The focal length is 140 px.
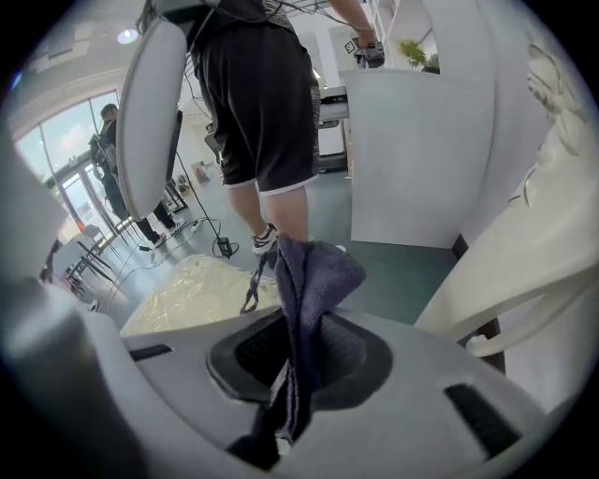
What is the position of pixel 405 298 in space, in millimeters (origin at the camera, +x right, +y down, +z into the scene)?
(419, 259, 456)

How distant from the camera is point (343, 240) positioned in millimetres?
776

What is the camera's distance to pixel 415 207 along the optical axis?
51.3cm

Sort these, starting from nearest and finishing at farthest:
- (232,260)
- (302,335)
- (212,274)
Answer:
(302,335), (212,274), (232,260)

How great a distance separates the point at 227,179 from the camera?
0.561 m

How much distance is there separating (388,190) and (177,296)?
2.307 feet

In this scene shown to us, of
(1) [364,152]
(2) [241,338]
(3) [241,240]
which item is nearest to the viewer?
(2) [241,338]

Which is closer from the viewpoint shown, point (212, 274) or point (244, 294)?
point (244, 294)

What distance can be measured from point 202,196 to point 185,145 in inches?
142.96

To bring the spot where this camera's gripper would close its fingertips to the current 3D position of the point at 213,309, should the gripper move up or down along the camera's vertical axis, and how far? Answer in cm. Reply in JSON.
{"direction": "down", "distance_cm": 2.4}

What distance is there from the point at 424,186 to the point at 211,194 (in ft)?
9.247

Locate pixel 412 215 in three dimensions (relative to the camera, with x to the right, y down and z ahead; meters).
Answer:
(0.508, -0.084, 0.542)

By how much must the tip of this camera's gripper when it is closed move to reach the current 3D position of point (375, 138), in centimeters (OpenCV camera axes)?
(28.0, -40.0, 31.3)

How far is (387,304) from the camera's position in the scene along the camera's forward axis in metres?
0.462

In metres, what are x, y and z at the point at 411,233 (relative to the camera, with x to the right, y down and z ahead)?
(0.550, -0.003, 0.595)

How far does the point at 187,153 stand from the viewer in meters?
3.826

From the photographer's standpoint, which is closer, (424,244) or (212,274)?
(212,274)

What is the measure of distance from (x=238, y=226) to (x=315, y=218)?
2.138 feet

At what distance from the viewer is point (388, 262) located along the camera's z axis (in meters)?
0.606

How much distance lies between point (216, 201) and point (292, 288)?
2173 mm

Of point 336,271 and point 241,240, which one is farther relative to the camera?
point 241,240

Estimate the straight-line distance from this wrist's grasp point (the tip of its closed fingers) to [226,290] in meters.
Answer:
0.082

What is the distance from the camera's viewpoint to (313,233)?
880 millimetres

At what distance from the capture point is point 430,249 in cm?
58.9

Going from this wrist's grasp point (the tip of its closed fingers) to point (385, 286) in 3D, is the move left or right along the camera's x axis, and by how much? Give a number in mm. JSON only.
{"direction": "right", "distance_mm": 362}

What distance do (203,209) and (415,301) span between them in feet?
7.473

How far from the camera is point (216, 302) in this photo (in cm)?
12.7
